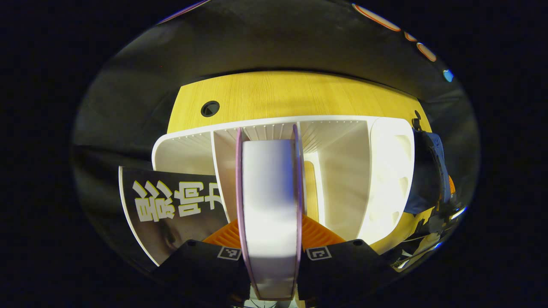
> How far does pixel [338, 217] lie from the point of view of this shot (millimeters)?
215
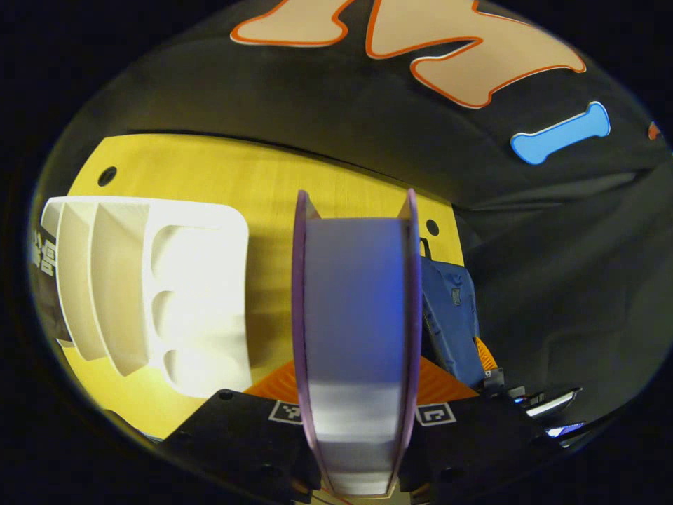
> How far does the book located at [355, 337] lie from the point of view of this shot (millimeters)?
77
